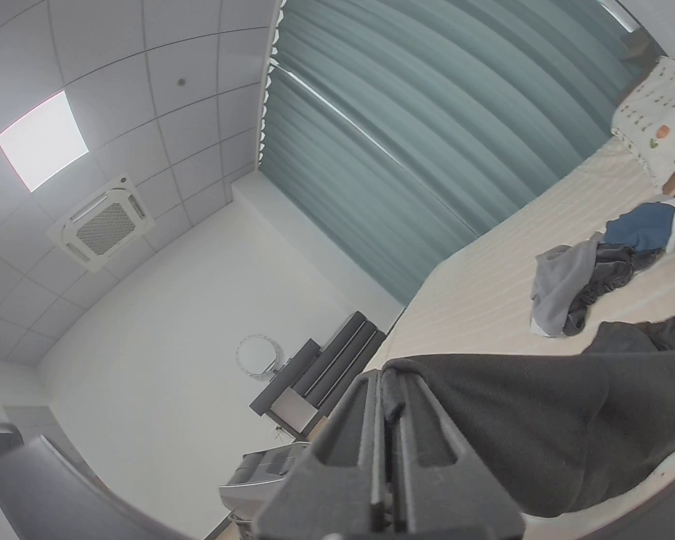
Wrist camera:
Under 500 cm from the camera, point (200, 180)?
yes
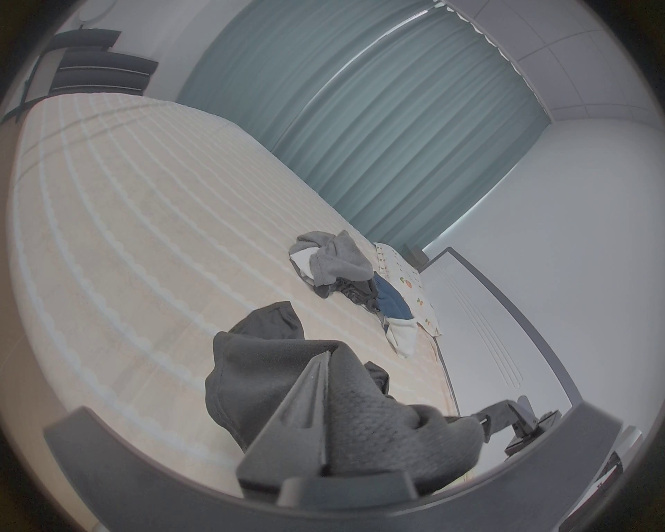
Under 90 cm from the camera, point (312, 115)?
no
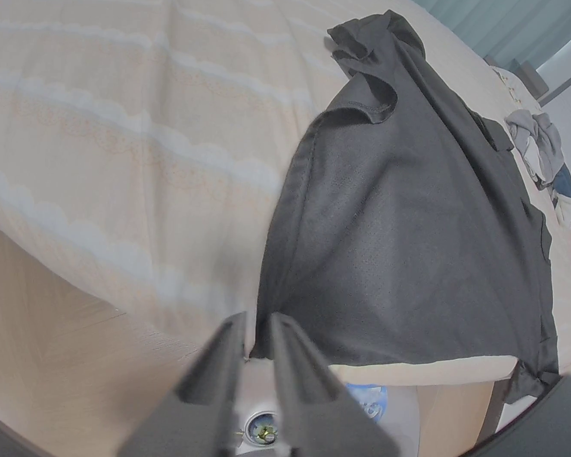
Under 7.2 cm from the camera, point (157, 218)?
no
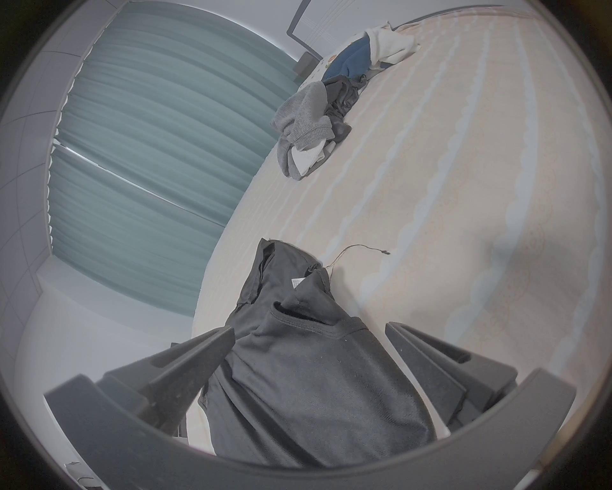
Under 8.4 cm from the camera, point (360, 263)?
no
